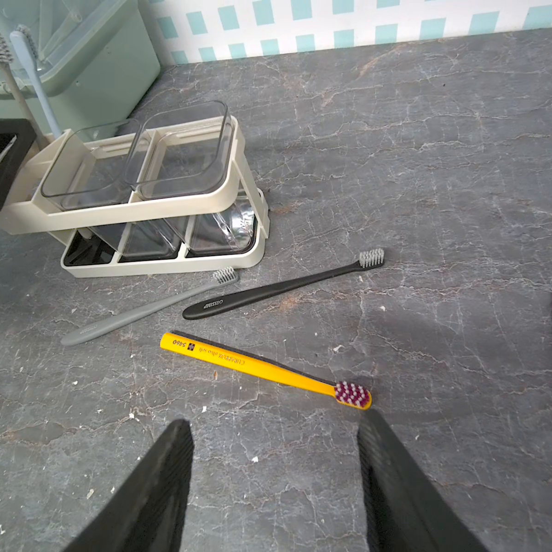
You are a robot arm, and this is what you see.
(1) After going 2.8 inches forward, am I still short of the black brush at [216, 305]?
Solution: Yes.
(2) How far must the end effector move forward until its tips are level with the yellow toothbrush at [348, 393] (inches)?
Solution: 3.5 inches.
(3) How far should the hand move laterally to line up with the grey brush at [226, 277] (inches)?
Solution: I'd say 1.7 inches to the left.
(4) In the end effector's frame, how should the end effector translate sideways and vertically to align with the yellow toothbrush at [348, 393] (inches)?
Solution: Move 2.1 inches to the right and 3.1 inches down.
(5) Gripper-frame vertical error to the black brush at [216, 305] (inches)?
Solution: The gripper's vertical error to the black brush at [216, 305], expressed in its own frame, is 2.6 inches down.
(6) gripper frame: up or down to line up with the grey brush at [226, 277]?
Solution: For pointing at the grey brush at [226, 277], the required vertical shift in the end effector's frame is down.
